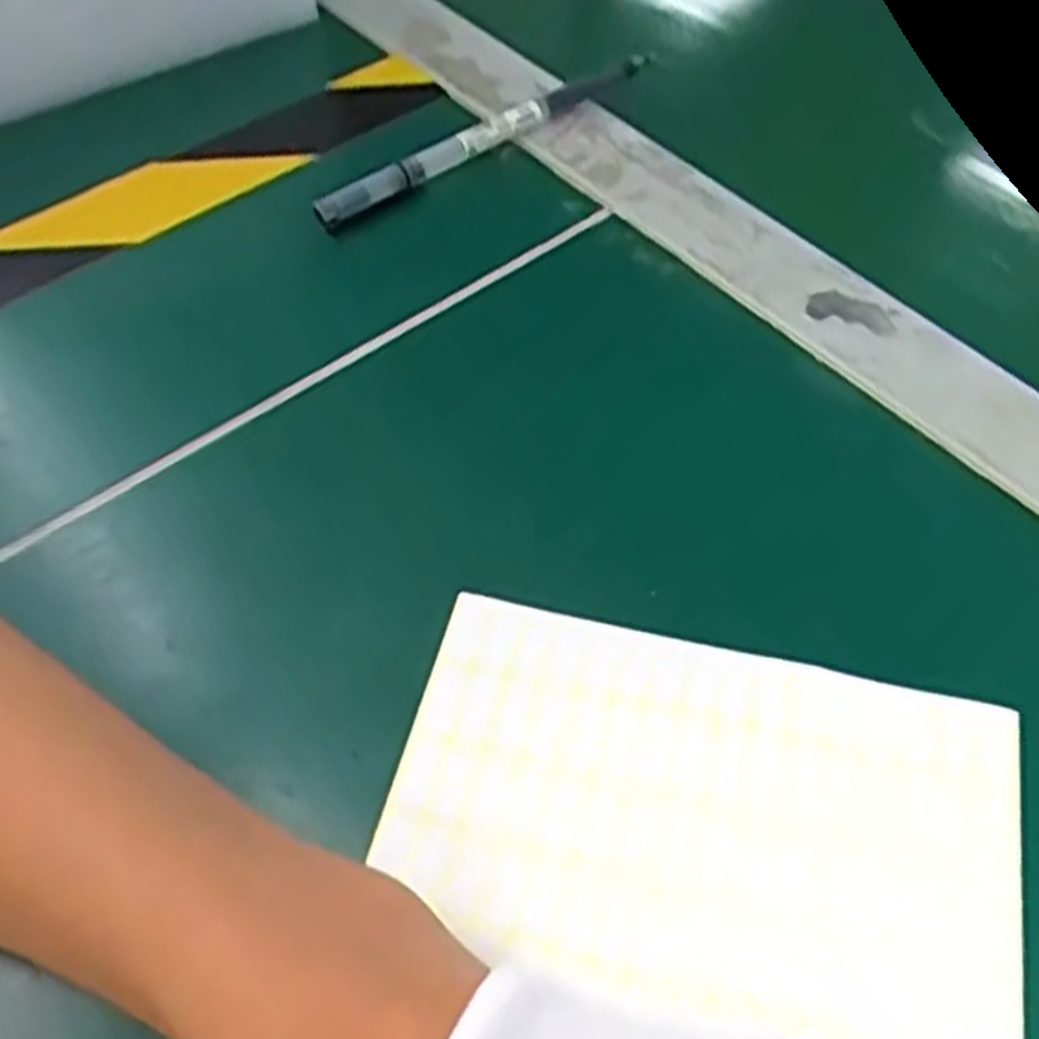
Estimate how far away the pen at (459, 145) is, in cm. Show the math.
Edges: (319, 219), (638, 56)
Real span across the view ≈ 13.8 cm
Apparent span = sqrt((638 - 319)^2 + (219 - 56)^2) = 358 px
Focal length ≈ 1040 px
Distance = focal length * real span / apparent span = 1040 * 13.8 / 358 = 40.1 cm
